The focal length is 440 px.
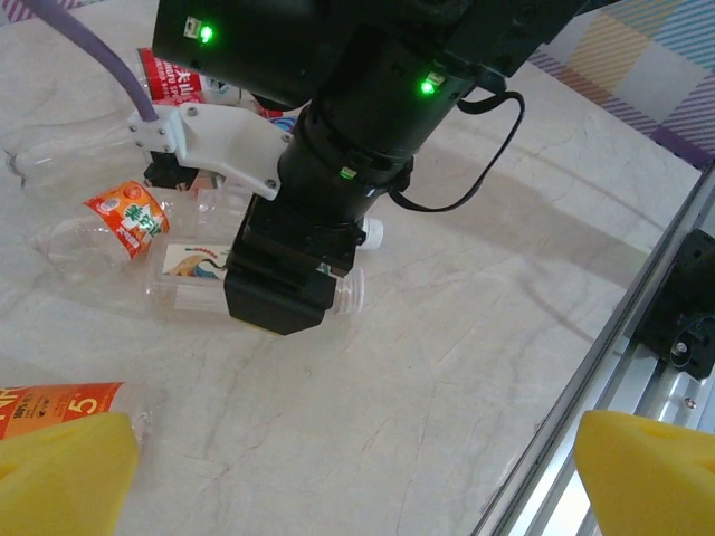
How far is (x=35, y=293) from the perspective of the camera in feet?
1.115

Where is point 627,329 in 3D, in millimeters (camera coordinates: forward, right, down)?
(425, 270, 59)

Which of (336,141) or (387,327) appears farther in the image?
(387,327)

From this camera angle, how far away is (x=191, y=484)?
29.0 cm

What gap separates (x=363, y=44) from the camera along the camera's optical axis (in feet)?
0.552

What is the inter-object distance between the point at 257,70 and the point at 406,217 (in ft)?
1.007

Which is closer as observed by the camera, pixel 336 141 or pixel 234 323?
pixel 336 141

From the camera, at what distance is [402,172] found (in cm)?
22.3

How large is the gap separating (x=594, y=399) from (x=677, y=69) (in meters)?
0.527

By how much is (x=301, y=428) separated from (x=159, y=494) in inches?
3.97

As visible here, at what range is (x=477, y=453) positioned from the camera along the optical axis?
13.16 inches

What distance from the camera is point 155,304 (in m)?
0.354

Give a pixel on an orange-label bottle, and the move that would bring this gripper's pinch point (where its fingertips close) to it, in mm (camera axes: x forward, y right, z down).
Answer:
(56, 403), offset (155, -169, 41)

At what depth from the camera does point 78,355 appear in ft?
1.053

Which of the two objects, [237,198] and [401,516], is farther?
[237,198]

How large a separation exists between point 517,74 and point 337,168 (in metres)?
0.560

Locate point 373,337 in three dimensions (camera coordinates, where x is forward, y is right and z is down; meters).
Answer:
(0.372, 0.019, 0.058)

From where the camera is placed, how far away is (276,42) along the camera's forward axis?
152 millimetres
